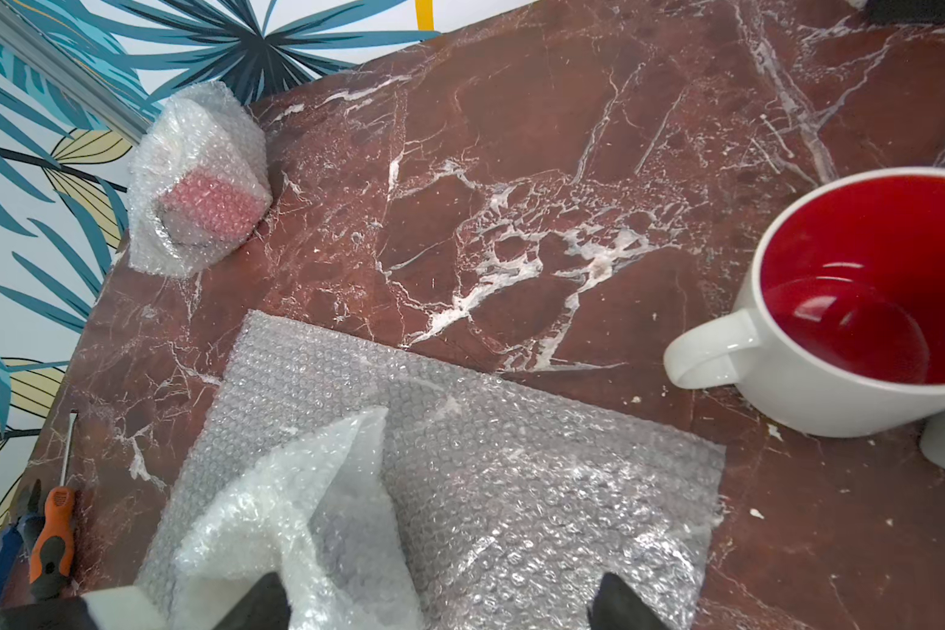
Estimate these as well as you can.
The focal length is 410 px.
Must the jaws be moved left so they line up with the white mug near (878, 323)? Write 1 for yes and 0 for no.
0
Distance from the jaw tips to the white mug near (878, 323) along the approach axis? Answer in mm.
131 mm
